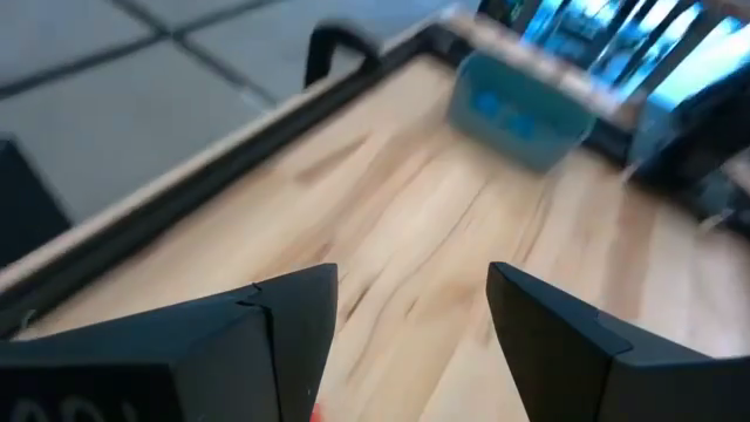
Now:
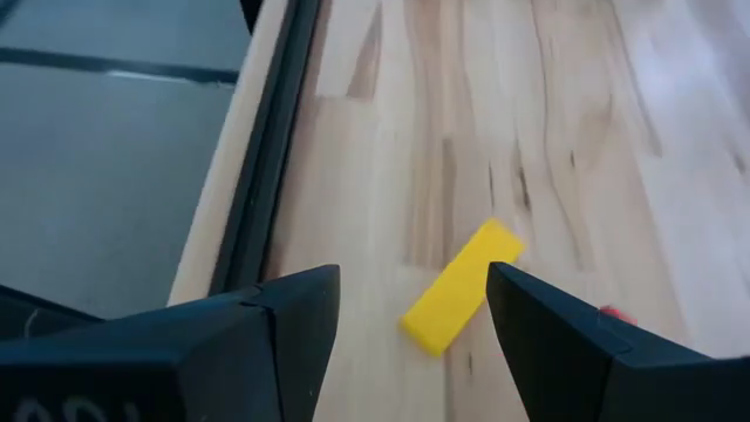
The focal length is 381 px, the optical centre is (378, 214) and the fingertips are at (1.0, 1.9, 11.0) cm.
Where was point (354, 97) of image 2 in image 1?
[297, 181]
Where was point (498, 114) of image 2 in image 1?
[384, 247]
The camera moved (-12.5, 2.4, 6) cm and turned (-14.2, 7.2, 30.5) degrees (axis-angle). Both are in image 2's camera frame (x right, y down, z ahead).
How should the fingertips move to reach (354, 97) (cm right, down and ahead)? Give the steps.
Same point in image 1: (297, 181)
Lens distortion: small
Corrected for the turn = (297, 181) rotated by (14.2, -7.2, -30.5) degrees = (211, 147)
Disparity in x = 211 − 354 = -143 px
Pixels from centre = 211 − 378 = -167 px
Depth = (focal length × move right − pixels from centre × move ahead) ÷ disparity = (381 × (-12.5) − (-167) × 6) ÷ (-143) = (-4762.5 − (-1002)) ÷ (-143) = -3760.5 ÷ (-143) = 26.3 cm
Right of the camera = (x − centre x) × depth ÷ focal length = (354 − 378) × 26.3 ÷ 381 = -1.7 cm
Down from the camera = (y − centre y) × depth ÷ focal length = (97 − 214) × 26.3 ÷ 381 = -8.1 cm
From the fingertips = (right, down, depth) − fingertips = (-1.7, -8.1, 26.3) − (1.0, 1.9, 11.0) = (-2.7, -10.0, 15.3) cm
Would closing now pinch that exact spot? no
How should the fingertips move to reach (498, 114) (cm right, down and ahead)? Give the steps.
Same point in image 1: (384, 247)
Lens distortion: small
Corrected for the turn = (384, 247) rotated by (14.2, -7.2, -30.5) degrees = (329, 161)
Disparity in x = 329 − 498 = -169 px
Pixels from centre = 329 − 378 = -49 px
Depth = (focal length × move right − pixels from centre × move ahead) ÷ disparity = (381 × (-12.5) − (-49) × 6) ÷ (-169) = (-4762.5 − (-294)) ÷ (-169) = -4468.5 ÷ (-169) = 26.4 cm
Right of the camera = (x − centre x) × depth ÷ focal length = (498 − 378) × 26.4 ÷ 381 = 8.3 cm
Down from the camera = (y − centre y) × depth ÷ focal length = (114 − 214) × 26.4 ÷ 381 = -6.9 cm
From the fingertips = (right, down, depth) − fingertips = (8.3, -6.9, 26.4) − (1.0, 1.9, 11.0) = (7.3, -8.8, 15.4) cm
Would closing now pinch that exact spot? no
